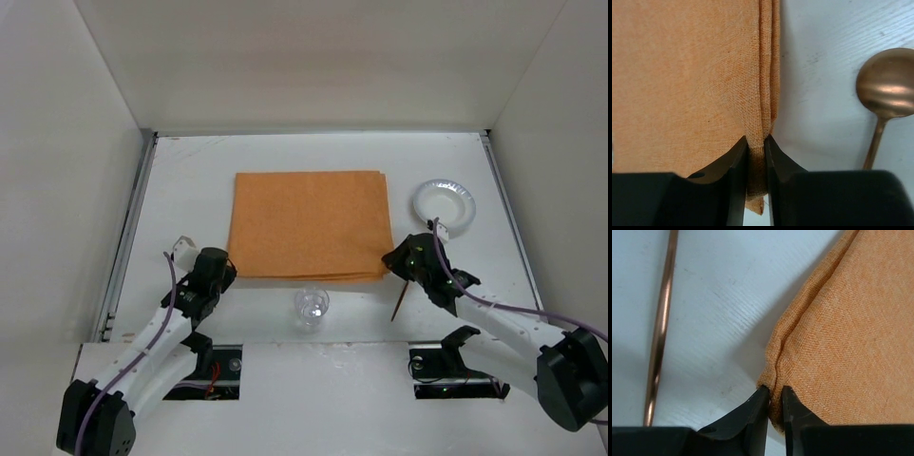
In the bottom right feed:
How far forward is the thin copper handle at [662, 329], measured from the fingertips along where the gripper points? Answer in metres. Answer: 0.025 m
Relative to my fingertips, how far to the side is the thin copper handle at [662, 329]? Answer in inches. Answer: Left by 3.0 in
